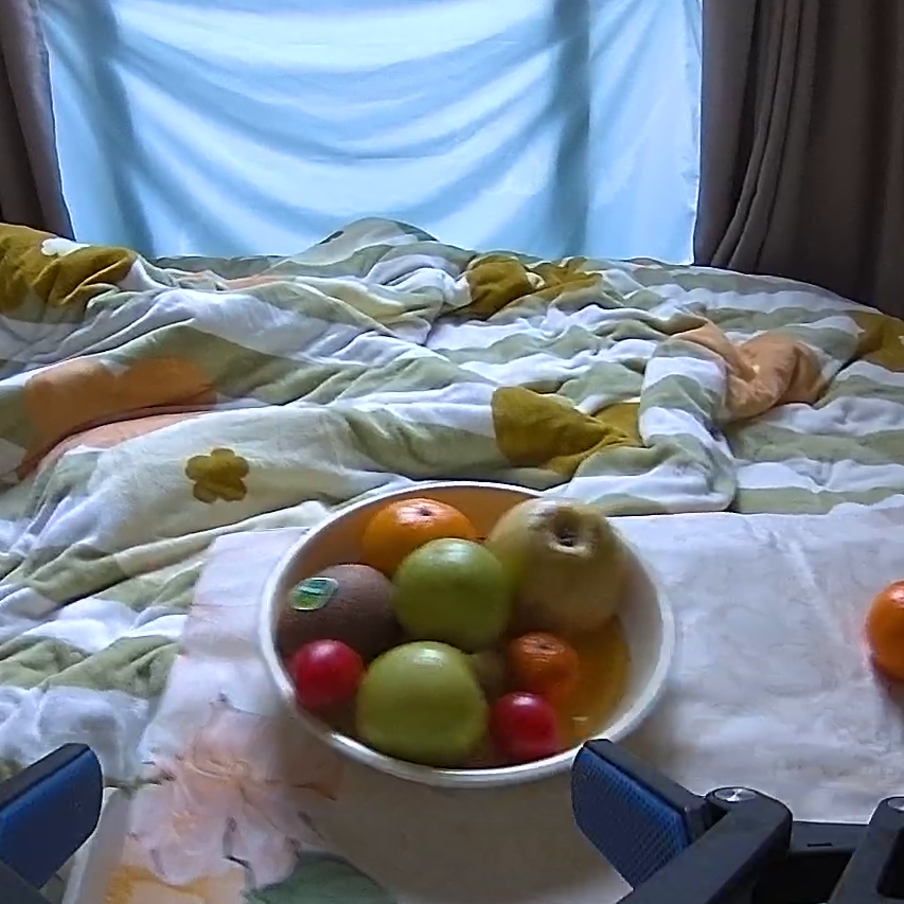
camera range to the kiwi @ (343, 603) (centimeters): 34.8
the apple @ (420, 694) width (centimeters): 5.2
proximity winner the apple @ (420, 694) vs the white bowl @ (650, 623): apple
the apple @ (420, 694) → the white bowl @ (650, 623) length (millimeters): 127
